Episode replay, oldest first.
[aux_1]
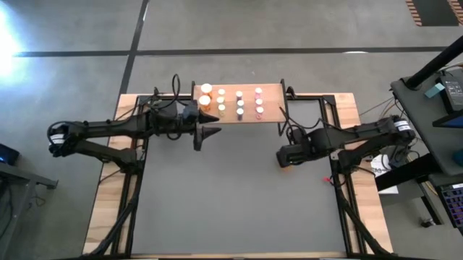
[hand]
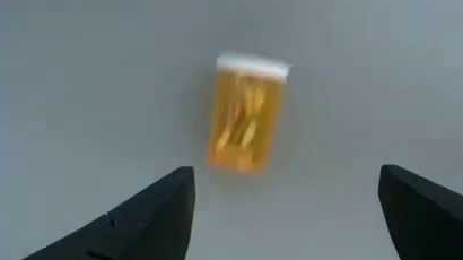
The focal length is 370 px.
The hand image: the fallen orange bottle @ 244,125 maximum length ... 82 millimeters
